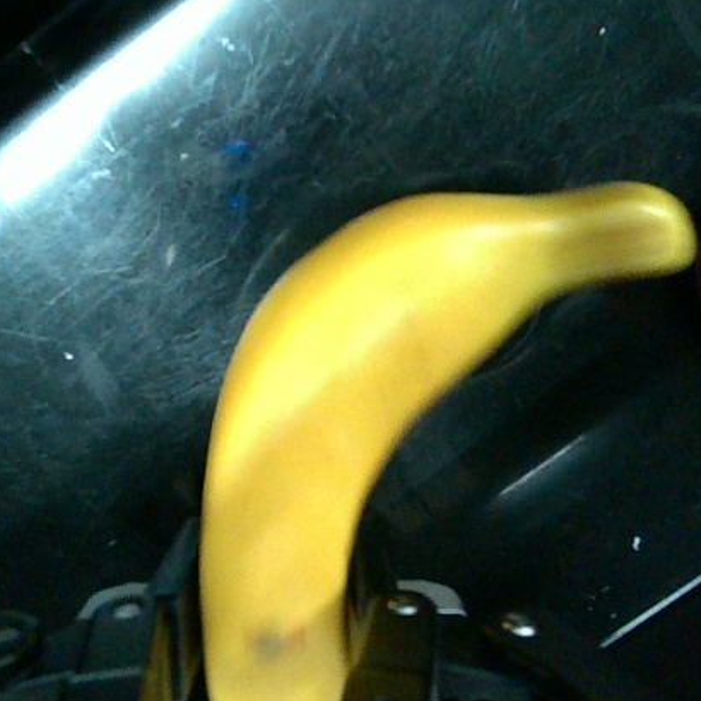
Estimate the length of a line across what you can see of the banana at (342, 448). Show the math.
Real span ≈ 11.0 cm
Edge pixels: (201, 626), (544, 196)
Apparent span = sqrt((544 - 201)^2 + (626 - 196)^2) = 550 px
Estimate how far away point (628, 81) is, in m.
0.150
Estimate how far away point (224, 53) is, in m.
0.139
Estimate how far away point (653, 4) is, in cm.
14.6
